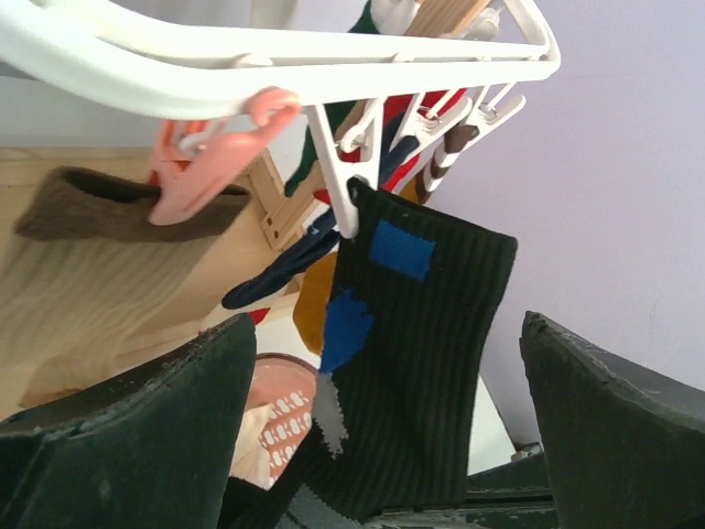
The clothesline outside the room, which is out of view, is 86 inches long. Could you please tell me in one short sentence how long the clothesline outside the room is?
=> The clothesline outside the room is 86 inches long.
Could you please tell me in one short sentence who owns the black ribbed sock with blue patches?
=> I can't tell from the photo who owns that sock.
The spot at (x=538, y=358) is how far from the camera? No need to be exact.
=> About 13cm
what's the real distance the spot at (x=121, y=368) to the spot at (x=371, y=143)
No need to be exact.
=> About 43cm
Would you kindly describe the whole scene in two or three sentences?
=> Several socks and other fabric items hang from clips on a white plastic drying hanger, including a black ribbed sock with blue patches and a beige sock with a brown cuff. Two dark gripper fingers reach in from the bottom of the view. Behind them are pale wood, a pink container with holes and a plain light-coloured wall.
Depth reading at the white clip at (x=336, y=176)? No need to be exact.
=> About 18cm
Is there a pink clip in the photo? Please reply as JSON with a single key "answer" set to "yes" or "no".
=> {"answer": "yes"}
